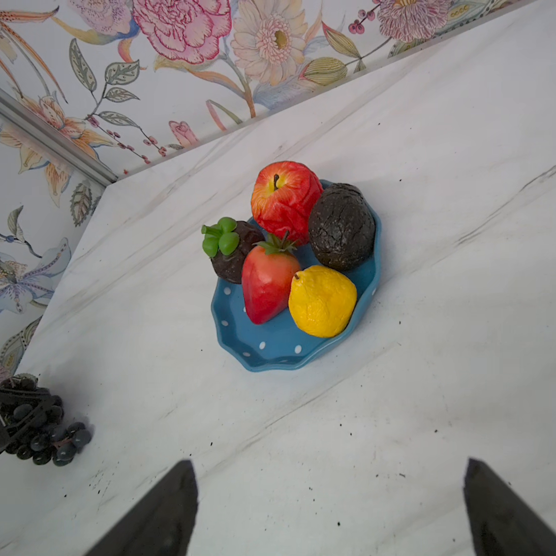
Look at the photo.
The correct sideways move for the gripper to avoid the red apple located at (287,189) is to the right.
between the lemon and the blue dotted fruit bowl located at (271,346), the one closer to the fingertips is the lemon.
The way the lemon must go, vertically in the frame, to land at the red apple is up.
best vertical move in the frame to get away from the avocado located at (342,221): down
